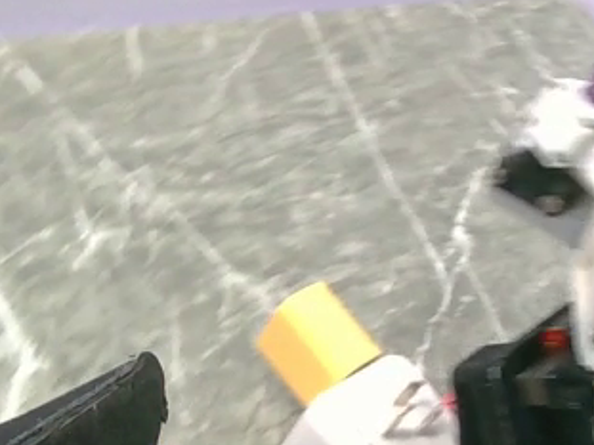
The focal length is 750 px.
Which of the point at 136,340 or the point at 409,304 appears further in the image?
the point at 409,304

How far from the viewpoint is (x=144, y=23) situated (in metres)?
0.593

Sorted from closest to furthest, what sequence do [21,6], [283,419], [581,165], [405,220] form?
1. [581,165]
2. [283,419]
3. [405,220]
4. [21,6]

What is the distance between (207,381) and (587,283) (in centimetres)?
21.5

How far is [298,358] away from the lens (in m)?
0.329

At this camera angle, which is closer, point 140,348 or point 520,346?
point 520,346

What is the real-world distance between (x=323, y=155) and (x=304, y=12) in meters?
0.193

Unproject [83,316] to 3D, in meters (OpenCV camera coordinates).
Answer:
(-0.105, 0.047, 0.386)

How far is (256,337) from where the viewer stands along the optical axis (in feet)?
1.291

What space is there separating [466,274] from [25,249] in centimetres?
24.9

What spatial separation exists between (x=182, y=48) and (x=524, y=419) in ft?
1.452

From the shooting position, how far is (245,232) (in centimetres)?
44.9

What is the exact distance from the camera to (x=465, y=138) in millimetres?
564

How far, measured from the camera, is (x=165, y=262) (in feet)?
1.381

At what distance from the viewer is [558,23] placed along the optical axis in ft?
2.468

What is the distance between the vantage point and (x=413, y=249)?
463 mm

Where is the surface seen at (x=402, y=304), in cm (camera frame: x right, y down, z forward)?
(6.1, 4.8, 42.8)

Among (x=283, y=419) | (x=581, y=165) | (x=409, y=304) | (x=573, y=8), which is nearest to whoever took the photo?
(x=581, y=165)

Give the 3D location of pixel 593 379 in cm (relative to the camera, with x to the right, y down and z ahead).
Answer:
(8.2, 4.3, 19.7)

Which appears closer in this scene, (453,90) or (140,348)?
(140,348)

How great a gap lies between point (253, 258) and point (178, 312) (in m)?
0.058

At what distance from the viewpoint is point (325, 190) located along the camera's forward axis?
19.29 inches

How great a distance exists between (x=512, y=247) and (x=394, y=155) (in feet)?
0.357
